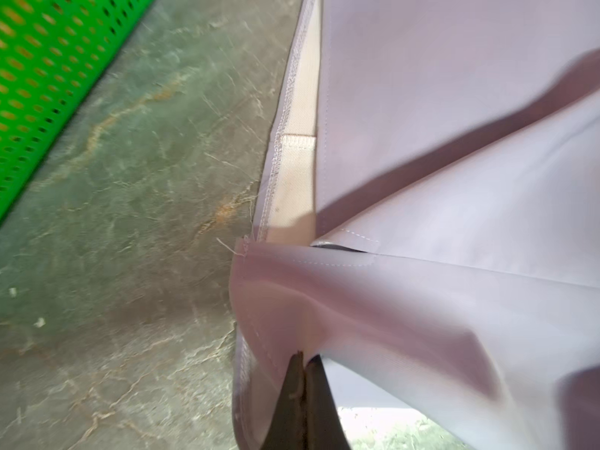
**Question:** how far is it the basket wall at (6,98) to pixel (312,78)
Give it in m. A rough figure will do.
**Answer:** Roughly 0.18 meters in a straight line.

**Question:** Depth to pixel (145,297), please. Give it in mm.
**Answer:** Roughly 181 millimeters.

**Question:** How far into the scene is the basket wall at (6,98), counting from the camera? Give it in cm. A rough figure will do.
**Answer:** The depth is 14 centimeters.

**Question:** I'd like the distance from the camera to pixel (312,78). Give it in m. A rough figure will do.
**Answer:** Somewhere near 0.19 meters.

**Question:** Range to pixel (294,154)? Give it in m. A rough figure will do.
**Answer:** Close to 0.19 meters.

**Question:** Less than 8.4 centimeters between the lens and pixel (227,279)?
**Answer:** No

